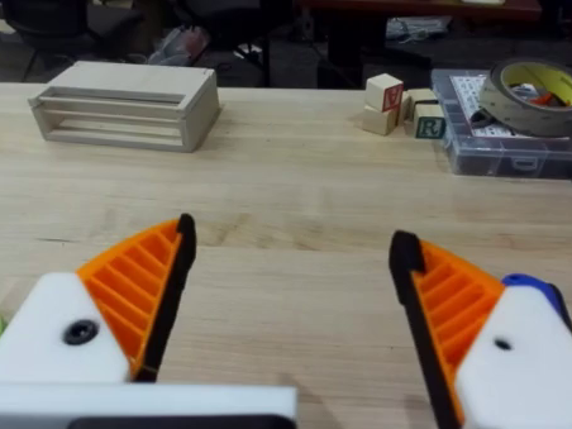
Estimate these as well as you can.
- Please compute the straight-line distance between the spot at pixel [228, 165] and the spot at pixel [142, 205]. (in millimeters)
- 103 mm
- Tell me the distance from the viewpoint to the spot at pixel [552, 48]. (in millimeters)
- 2864 mm
- Under 150 mm from the camera, the spot at pixel [347, 319]? True or false?
- False
- What's the depth of the spot at pixel [142, 205] in this frame? (in millimeters)
- 450 mm
- Kindly provide the distance between the spot at pixel [105, 137] and the spot at pixel [506, 194]. (in millimeters)
- 437 mm
- Estimate the real-world distance between the spot at pixel [347, 319] and the spot at pixel [473, 105]. (in millimeters)
- 313 mm
